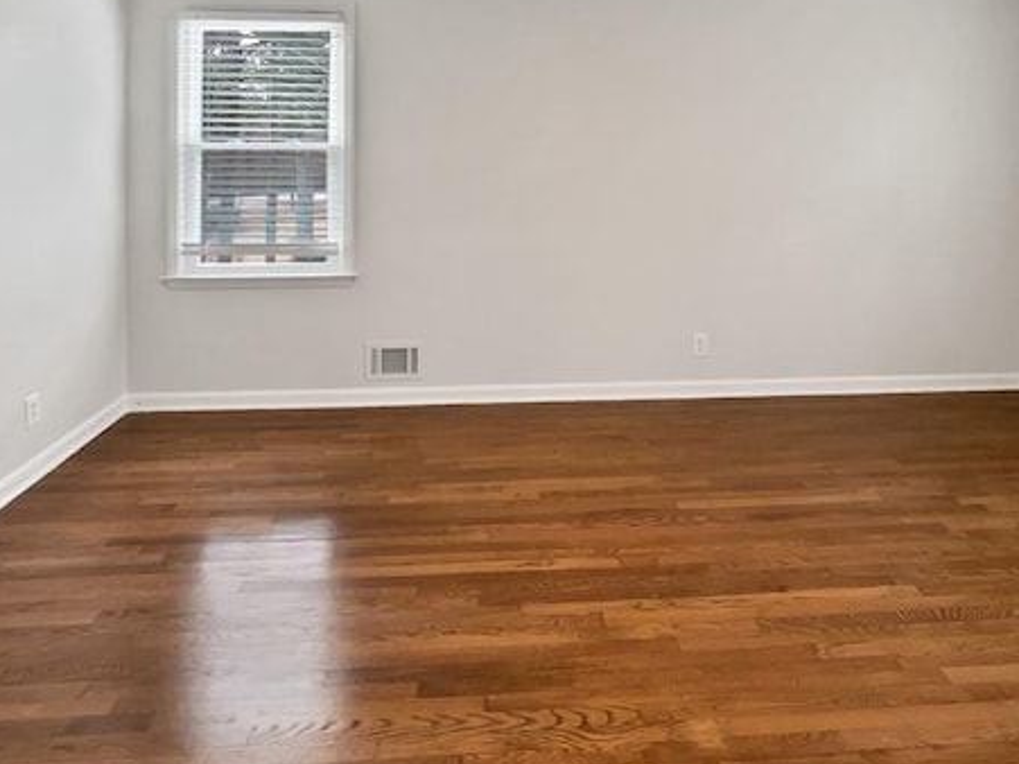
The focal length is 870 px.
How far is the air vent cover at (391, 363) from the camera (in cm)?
458.6
